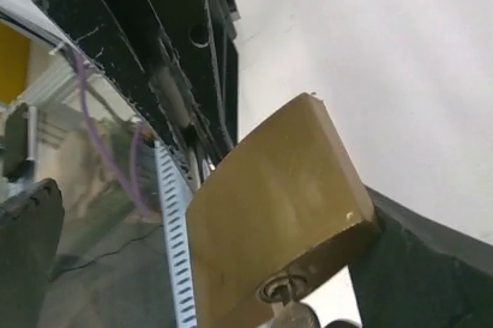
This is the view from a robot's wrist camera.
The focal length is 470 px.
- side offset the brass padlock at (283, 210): Right 2.3 centimetres.
